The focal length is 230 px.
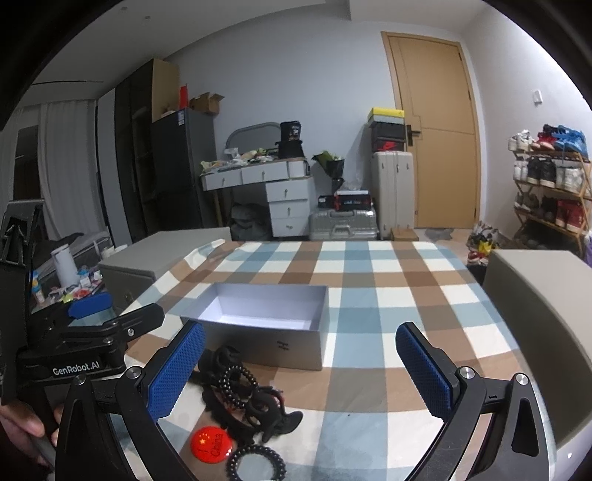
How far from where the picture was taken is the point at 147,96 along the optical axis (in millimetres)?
1590

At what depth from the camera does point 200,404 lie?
19.8cm

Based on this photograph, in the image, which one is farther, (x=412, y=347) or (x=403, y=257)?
(x=403, y=257)

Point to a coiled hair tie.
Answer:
(257,463)

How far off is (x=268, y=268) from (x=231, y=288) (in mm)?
189

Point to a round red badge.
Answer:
(212,447)

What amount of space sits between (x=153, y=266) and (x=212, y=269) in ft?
0.528

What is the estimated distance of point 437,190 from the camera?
188.5 cm

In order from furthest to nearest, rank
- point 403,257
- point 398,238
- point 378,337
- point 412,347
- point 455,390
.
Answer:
point 398,238 → point 403,257 → point 378,337 → point 412,347 → point 455,390

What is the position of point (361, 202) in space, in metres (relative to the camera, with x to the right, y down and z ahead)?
(0.396, -0.361, 1.447)

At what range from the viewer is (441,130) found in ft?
5.359

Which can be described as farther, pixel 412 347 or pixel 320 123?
pixel 320 123

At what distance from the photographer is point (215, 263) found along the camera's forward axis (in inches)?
22.80

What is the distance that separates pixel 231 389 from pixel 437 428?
211 mm

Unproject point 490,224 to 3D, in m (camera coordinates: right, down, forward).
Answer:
(1.889, -0.322, 1.700)

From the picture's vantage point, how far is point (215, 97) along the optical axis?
181.1 cm

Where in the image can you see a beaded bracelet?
(237, 381)

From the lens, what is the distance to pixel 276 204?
180.5 centimetres

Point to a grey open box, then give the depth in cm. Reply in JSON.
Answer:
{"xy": [266, 346], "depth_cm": 24.2}

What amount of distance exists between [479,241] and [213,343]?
185.9 cm

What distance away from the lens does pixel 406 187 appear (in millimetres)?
1496
